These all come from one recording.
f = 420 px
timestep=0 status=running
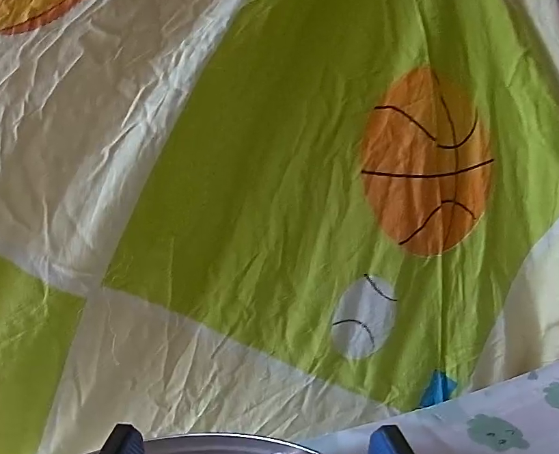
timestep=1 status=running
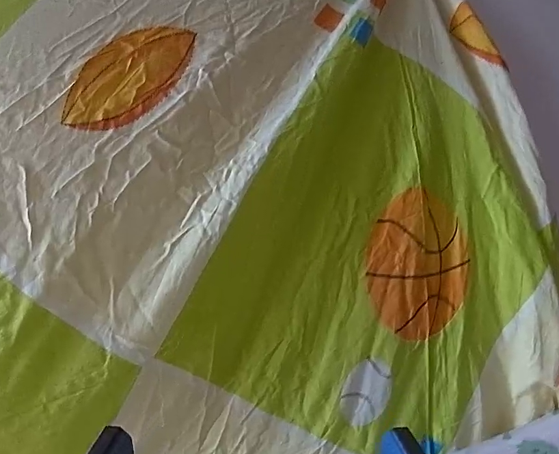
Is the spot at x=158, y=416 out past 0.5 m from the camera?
no

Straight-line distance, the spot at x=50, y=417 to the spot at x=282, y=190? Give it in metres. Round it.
0.32 m

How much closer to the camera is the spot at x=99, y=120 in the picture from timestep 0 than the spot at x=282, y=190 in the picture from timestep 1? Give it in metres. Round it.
0.13 m

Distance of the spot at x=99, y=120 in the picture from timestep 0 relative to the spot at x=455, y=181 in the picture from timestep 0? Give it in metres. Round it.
0.30 m

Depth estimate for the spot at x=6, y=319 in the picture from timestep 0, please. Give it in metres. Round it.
0.28 m

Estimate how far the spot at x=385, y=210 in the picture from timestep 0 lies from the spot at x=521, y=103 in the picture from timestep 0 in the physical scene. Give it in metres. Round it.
0.19 m

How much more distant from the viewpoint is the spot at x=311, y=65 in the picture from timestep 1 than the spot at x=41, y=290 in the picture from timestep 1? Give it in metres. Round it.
0.12 m

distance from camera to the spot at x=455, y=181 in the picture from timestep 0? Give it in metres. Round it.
0.35 m

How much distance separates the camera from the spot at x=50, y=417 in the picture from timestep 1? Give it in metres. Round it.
0.32 m

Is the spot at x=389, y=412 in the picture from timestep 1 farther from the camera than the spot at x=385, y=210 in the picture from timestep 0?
yes

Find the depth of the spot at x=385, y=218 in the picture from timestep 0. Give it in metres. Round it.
0.35 m

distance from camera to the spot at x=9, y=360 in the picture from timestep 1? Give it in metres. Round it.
0.31 m

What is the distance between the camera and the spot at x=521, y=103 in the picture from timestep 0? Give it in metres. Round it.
0.35 m

